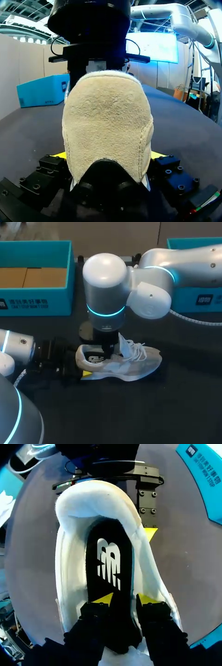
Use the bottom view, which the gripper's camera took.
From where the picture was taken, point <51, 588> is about 6.4 inches away.
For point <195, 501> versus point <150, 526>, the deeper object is point <195, 501>.
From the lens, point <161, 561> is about 5.9 inches away.
